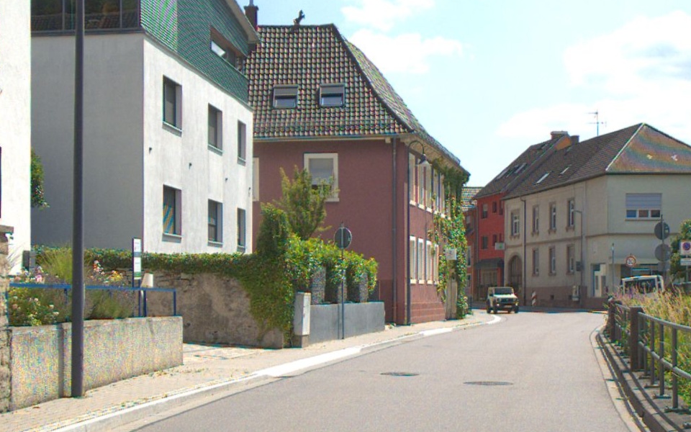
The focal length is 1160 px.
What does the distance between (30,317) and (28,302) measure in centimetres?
22

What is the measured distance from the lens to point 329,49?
5125 cm

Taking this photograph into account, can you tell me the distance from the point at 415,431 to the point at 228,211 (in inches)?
1057

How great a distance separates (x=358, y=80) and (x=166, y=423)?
37.8 metres

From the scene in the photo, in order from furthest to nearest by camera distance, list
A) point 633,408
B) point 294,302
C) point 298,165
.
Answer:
point 298,165, point 294,302, point 633,408

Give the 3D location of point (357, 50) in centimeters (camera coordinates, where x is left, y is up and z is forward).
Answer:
(-59, 757, 5672)

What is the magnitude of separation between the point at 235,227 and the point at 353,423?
26939 mm

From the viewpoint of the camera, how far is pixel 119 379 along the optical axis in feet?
54.7

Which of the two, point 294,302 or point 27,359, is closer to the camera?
point 27,359

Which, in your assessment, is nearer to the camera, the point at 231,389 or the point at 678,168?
the point at 231,389

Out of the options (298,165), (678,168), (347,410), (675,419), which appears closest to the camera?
(675,419)

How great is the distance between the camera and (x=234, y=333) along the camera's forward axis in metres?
27.6

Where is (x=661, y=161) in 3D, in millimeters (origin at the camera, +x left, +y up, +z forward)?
(-21463, 3501, 78844)

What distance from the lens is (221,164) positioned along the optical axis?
37777 millimetres

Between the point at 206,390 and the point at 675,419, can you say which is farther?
the point at 206,390

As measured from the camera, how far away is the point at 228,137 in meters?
38.8

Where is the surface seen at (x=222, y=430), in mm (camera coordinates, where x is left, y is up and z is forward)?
(1294, -2131, 12077)

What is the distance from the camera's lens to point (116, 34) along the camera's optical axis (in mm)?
30286

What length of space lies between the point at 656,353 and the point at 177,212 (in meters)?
17.7

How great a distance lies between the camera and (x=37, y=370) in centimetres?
1335

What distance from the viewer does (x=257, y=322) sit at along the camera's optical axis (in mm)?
27697

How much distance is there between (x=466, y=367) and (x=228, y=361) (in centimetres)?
453

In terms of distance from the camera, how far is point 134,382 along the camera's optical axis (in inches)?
638
